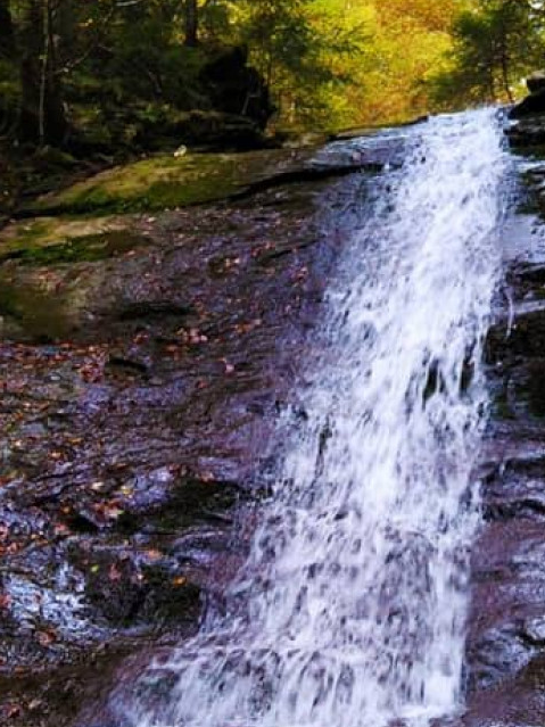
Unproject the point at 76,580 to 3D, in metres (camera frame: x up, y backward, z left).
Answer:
(-1.54, -6.53, 1.36)

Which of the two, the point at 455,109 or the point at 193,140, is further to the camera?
the point at 455,109

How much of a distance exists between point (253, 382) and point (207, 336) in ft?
3.60

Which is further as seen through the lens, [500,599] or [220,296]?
[220,296]

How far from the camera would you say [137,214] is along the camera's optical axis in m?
12.1

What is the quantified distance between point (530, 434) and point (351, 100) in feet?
68.9

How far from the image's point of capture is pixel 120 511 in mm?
7095

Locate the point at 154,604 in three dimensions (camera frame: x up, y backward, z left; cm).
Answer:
(-167, -633, 81)

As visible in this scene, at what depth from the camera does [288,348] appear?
362 inches

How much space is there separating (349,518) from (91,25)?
10037 mm

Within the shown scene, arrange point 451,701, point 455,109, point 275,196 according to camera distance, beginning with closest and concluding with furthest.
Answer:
point 451,701, point 275,196, point 455,109

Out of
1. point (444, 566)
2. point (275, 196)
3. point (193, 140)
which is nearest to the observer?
point (444, 566)

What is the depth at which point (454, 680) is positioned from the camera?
5.27 m

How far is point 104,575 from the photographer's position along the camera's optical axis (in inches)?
258

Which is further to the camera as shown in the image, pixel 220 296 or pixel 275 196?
pixel 275 196

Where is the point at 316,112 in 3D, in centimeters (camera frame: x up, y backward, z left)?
(573, -2189, -109)

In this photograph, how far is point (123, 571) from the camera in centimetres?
656

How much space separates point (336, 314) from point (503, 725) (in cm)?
557

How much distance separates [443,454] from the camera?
24.0 feet

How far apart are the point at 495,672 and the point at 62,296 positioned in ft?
22.8

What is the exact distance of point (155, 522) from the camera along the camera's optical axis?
700cm

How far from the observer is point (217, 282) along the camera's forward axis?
10.4m

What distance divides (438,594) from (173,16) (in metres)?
14.5
